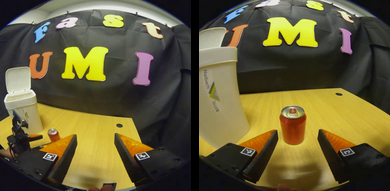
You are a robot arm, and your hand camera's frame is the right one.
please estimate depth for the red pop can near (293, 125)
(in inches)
6.4
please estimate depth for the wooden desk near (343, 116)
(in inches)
11.5
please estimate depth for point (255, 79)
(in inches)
18.8
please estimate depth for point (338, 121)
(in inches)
10.7
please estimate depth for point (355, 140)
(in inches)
6.8
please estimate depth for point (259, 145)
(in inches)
3.5
